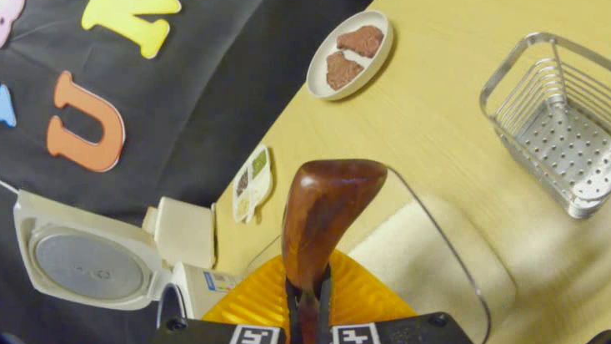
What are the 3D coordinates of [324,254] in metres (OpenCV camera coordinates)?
(0.007, 0.037, 0.101)

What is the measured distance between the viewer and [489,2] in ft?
0.727

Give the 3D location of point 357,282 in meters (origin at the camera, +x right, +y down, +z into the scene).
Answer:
(0.023, 0.057, 0.110)

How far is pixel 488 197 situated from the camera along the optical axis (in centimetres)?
19.4

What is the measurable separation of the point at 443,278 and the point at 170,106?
721 mm

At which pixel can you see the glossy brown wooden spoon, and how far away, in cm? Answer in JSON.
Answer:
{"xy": [318, 216], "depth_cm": 8.6}

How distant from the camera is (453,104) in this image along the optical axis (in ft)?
0.835

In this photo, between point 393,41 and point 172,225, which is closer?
point 393,41

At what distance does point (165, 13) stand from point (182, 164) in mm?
487

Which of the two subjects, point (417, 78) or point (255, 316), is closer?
point (255, 316)

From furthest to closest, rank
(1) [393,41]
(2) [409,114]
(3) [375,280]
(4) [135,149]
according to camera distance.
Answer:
(4) [135,149] > (1) [393,41] > (2) [409,114] > (3) [375,280]

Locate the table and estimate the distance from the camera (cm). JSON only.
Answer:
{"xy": [477, 7], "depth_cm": 23.9}

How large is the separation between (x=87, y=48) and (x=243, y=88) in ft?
1.645

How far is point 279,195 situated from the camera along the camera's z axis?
493 mm

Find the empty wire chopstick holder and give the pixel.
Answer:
(568,124)

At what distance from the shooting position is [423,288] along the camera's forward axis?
0.206 m

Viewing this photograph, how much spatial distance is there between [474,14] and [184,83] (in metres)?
0.654

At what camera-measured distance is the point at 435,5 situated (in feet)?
1.009

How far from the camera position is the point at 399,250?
0.243 metres

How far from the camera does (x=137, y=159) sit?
70.6 centimetres
